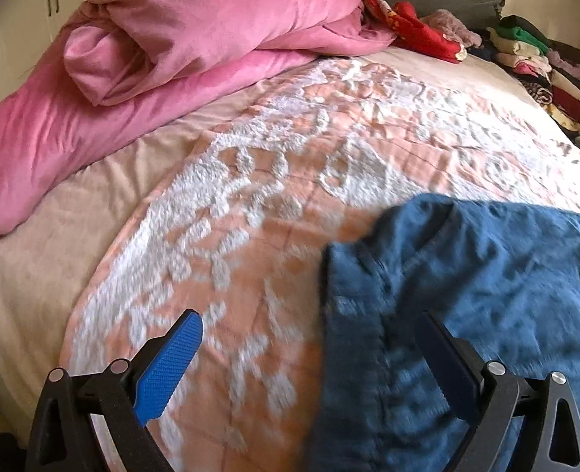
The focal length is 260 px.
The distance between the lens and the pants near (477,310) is 136mm.
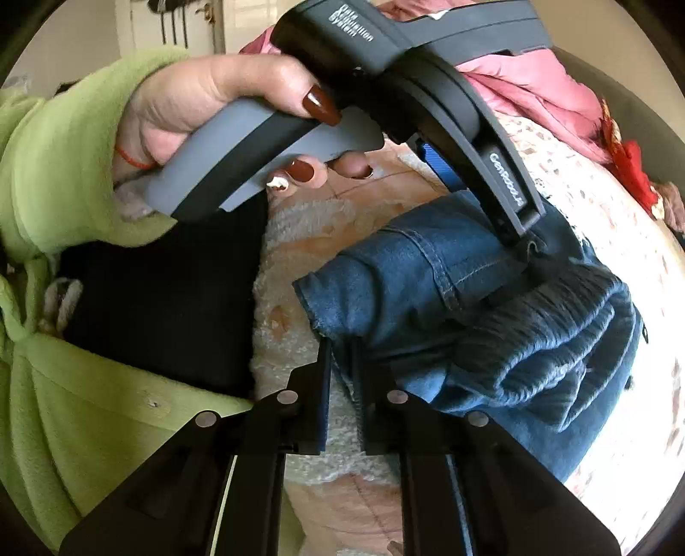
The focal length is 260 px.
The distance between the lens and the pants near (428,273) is 125mm.
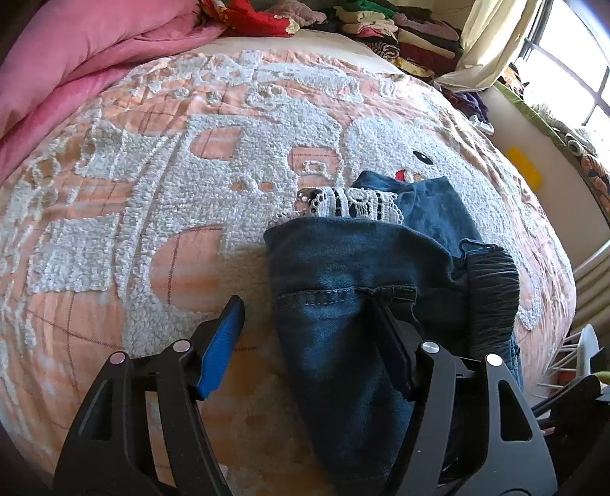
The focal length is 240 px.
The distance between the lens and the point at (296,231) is 109mm.
